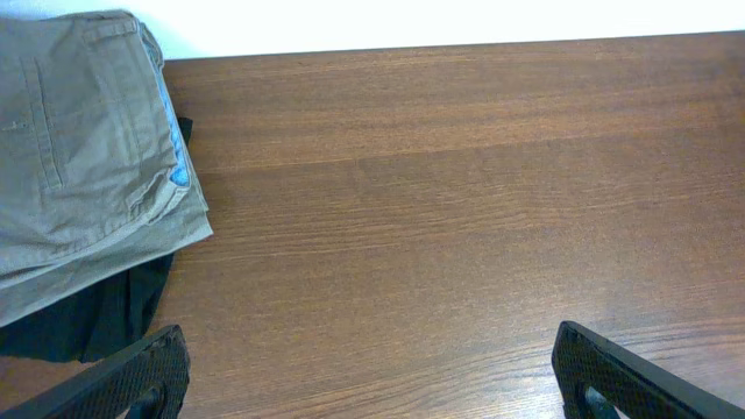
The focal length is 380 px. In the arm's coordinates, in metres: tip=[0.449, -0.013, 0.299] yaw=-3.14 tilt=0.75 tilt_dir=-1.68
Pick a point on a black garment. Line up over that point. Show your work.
Black garment: pixel (97, 320)
Spot straight below the gripper: (340, 328)
Offset right in the picture ~ -0.224 m
Offset up in the picture ~ 0.003 m
Picture right, in the arm's axes = (cos(yaw), sin(yaw)) = (cos(-3.14), sin(-3.14)) = (-1.000, -0.002)
Picture up, in the arm's axes = (-sin(yaw), cos(yaw)) = (0.002, -1.000)
Move = offset right * picture right + offset up * picture up = -0.224 * (-1.000, -0.002) + 0.003 * (0.002, -1.000) = (0.224, -0.003) m
New position = tip + move = (0.449, -0.013) + (0.224, -0.003) = (0.673, -0.016) m
Length of the move = sqrt(0.224**2 + (-0.003)**2) = 0.224 m
Lined up before the move (within 0.02 m)? 0.224 >= 0.02, so no
